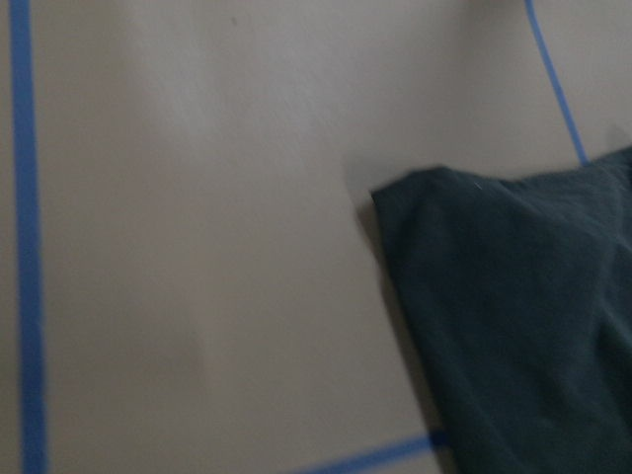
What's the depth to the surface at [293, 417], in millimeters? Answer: Depth: 242 mm.
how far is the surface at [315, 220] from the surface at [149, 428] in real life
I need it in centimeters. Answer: About 14.1 cm.
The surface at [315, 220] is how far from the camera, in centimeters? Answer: About 27.8 cm from the camera.
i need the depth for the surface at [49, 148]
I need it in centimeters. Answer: It's roughly 23.1 cm from the lens.
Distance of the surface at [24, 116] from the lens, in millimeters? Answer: About 229 mm from the camera.
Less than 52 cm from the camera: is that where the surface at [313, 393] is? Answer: yes
